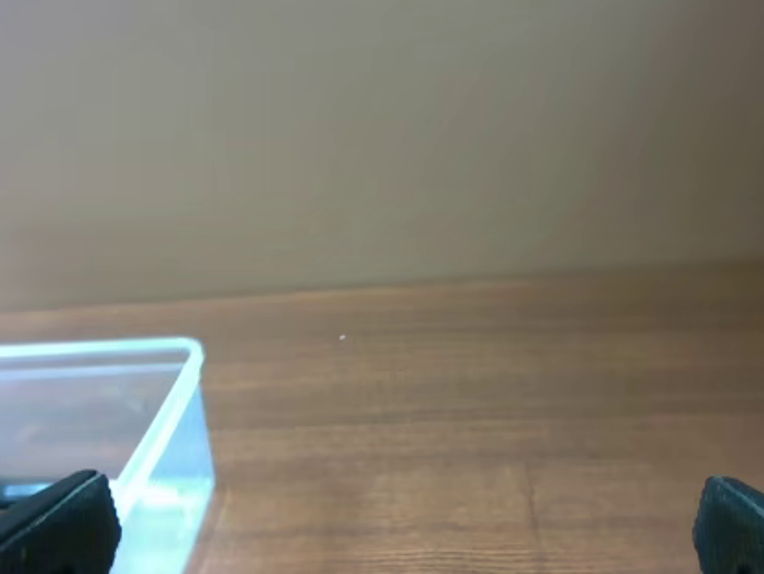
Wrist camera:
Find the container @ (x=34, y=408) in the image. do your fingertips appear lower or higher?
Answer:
Lower
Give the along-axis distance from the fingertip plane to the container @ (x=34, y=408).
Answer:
Around 22.1 cm
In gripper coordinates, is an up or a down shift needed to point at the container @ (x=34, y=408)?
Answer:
Down
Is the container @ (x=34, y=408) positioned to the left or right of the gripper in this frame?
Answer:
Left
